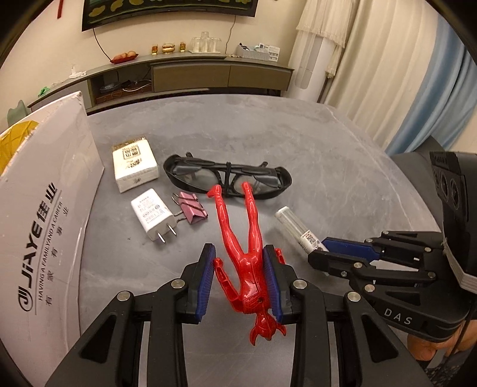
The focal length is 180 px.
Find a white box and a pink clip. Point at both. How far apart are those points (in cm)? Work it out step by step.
White box: pixel (134, 163), depth ≈ 18.8 cm
Pink clip: pixel (194, 212), depth ≈ 17.4 cm
Difference in the image plane ≈ 9.7 cm
Depth difference = 18.8 - 17.4 = 1.4 cm
Total distance = √(difference in the image plane² + depth difference²) = √(9.7² + 1.4²) = 9.8 cm
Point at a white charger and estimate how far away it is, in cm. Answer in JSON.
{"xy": [156, 218], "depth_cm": 15.4}
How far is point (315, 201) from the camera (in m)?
0.229
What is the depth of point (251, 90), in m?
1.487
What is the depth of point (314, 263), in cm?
14.3
